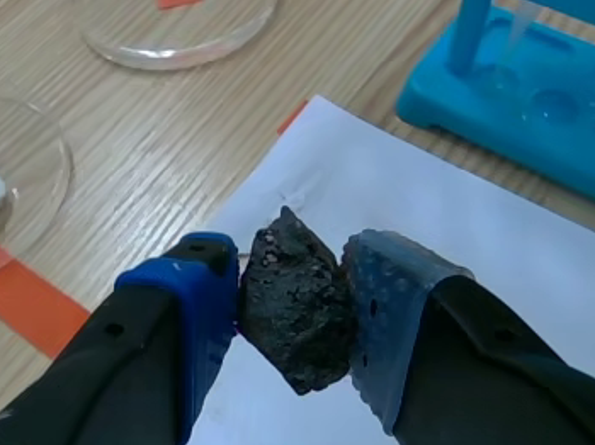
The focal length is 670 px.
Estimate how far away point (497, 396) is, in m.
0.091
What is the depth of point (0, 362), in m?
0.218
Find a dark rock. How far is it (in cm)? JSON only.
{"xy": [296, 309], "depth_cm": 12.8}
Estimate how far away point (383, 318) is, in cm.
12.0
